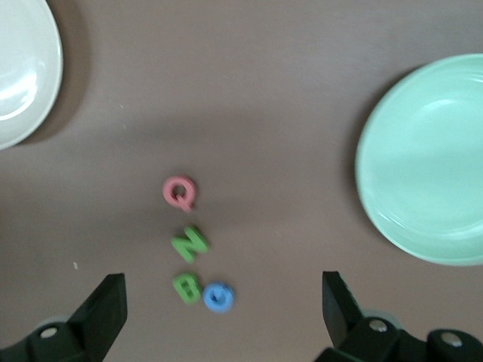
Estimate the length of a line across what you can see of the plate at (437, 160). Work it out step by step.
Physical size ≈ 19.1 cm
Edge pixels: (437, 62), (437, 262)
Size in pixels = 262 - 62 = 200 px
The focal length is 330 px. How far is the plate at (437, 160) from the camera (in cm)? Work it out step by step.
Distance = focal length × physical size / size in pixels = 330 × 19.1 / 200 = 31.5 cm
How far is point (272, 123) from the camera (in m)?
0.34
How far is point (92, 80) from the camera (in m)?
0.34
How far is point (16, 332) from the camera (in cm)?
40.5
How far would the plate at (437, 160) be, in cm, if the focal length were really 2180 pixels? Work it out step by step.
Distance = focal length × physical size / size in pixels = 2180 × 19.1 / 200 = 208.2 cm
